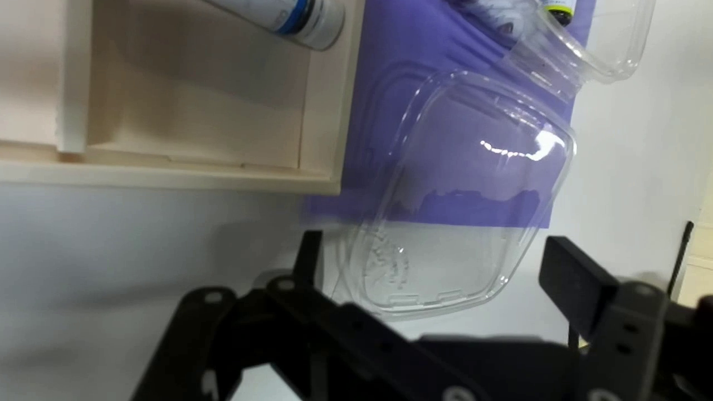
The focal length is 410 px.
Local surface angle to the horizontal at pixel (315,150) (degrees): 87
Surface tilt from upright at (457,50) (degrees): 89
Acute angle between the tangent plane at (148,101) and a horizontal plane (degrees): 1
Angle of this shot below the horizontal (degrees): 48
